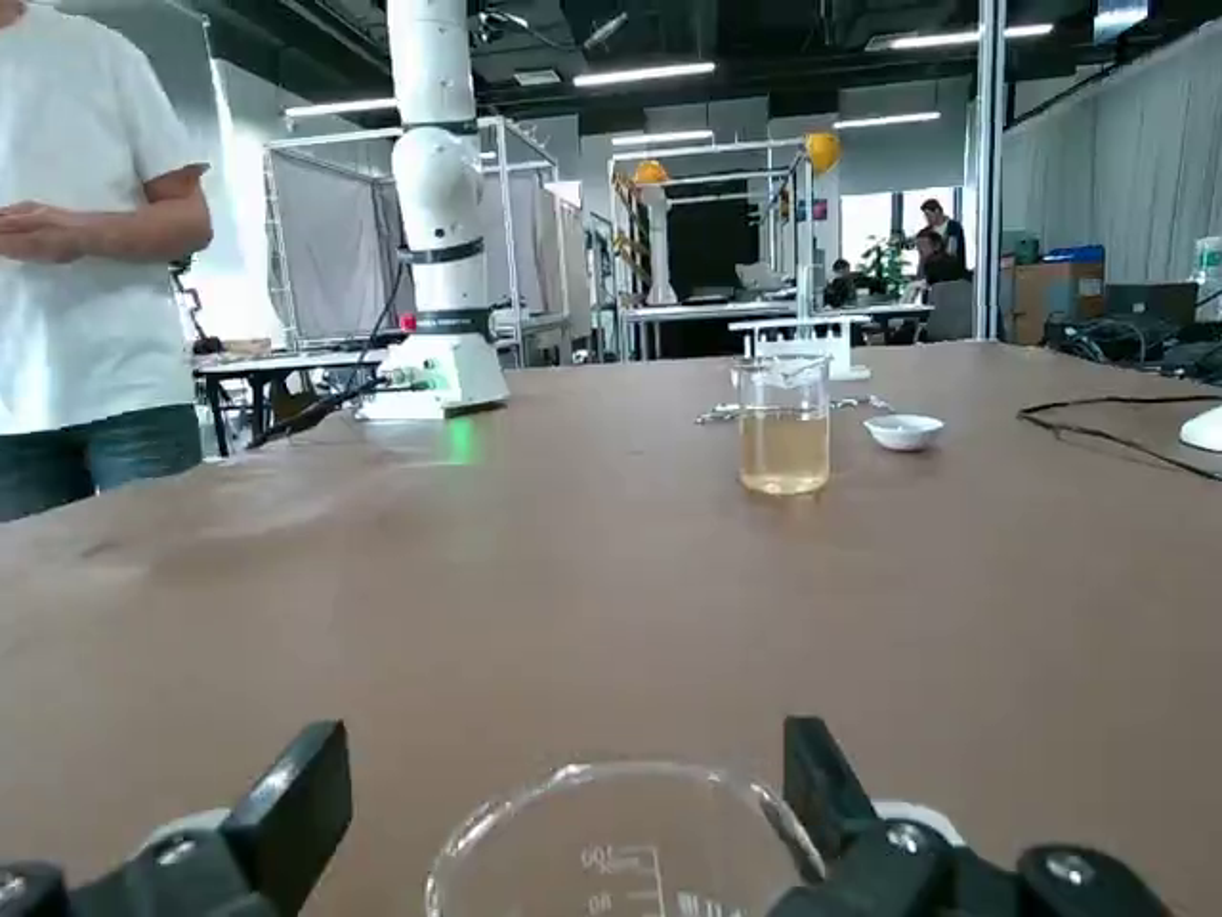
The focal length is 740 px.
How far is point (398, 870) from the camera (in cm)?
21.4
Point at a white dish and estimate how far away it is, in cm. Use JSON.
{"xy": [898, 430], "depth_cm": 68.8}
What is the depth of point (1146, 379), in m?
0.987
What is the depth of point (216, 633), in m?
0.384
